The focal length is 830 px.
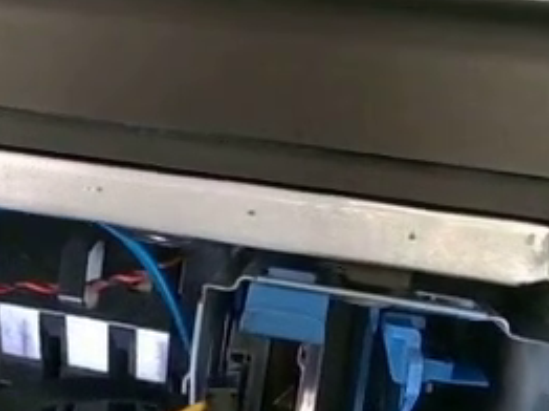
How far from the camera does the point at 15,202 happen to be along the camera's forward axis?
152mm

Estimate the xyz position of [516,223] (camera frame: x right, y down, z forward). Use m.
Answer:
(0.040, 0.003, 0.146)

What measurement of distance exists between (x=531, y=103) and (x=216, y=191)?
0.054 m

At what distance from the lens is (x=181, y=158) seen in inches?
5.85

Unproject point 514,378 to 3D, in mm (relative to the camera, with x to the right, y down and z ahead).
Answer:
(54, 39, 193)

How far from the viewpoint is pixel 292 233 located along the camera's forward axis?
5.84 inches

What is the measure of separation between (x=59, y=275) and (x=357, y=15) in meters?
0.110

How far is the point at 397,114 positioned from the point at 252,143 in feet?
0.082

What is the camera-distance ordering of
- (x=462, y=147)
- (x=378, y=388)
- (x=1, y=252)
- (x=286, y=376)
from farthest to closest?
(x=1, y=252) → (x=378, y=388) → (x=286, y=376) → (x=462, y=147)

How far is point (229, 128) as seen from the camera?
146 mm

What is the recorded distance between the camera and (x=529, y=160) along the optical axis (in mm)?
144

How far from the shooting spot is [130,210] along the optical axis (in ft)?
0.492

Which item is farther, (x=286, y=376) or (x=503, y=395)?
(x=503, y=395)

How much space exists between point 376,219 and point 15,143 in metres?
0.067

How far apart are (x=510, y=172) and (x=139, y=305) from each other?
112mm

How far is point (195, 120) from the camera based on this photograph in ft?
0.481

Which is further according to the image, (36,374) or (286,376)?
(36,374)

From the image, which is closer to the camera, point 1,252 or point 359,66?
point 359,66

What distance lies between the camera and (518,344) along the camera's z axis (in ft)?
0.628

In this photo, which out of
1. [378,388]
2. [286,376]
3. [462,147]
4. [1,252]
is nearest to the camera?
[462,147]

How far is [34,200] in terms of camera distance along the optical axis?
0.152m

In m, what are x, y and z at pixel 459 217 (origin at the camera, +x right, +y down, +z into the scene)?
(0.031, 0.002, 0.146)

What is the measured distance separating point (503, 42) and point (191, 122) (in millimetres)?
54
